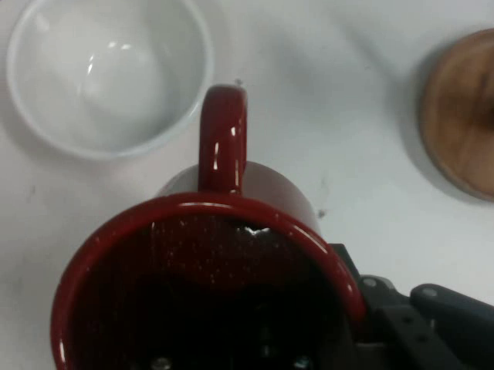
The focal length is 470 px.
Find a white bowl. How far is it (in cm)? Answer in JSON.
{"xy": [107, 74], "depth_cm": 37.7}
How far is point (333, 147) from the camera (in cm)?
38.3
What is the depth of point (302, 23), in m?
0.401
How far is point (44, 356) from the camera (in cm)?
35.2
